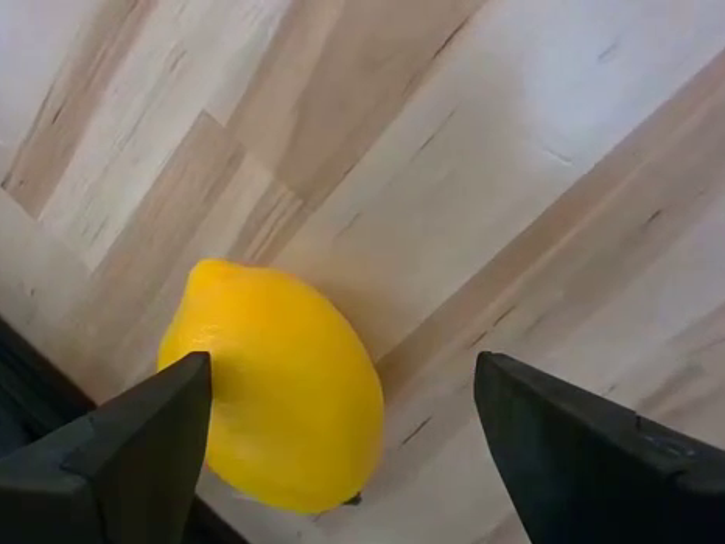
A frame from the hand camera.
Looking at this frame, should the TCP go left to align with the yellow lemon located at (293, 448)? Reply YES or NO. YES.
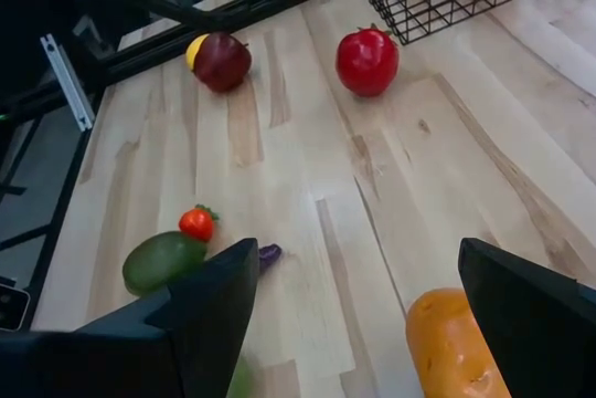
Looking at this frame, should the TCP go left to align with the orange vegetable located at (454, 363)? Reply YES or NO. NO.
